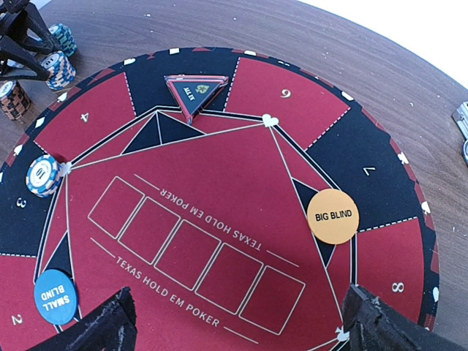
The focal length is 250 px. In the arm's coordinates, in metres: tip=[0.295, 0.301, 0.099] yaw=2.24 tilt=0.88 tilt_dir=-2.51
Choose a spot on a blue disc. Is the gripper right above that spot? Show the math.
Blue disc: at (55, 295)
Going straight down, the gripper lands at: (235, 298)
Gap right in the image ≈ -0.151 m
Gap up in the image ≈ -0.016 m
Image right, in the arm's axes = (cos(yaw), sin(yaw)) = (cos(2.24), sin(2.24)) = (-0.620, 0.784)
Image up, in the arm's axes = (-sin(yaw), cos(yaw)) = (-0.784, -0.620)
Move = gap right × image right + gap up × image up = -0.151 × (-0.620, 0.784) + (-0.016) × (-0.784, -0.620) = (0.106, -0.108) m
New position = tip + move = (0.295, 0.301) + (0.106, -0.108) = (0.401, 0.193) m
Distance to move = √(0.106² + (-0.108)²) = 0.151 m
Lined up (within 0.02 m)? 0.151 ≥ 0.02, so no
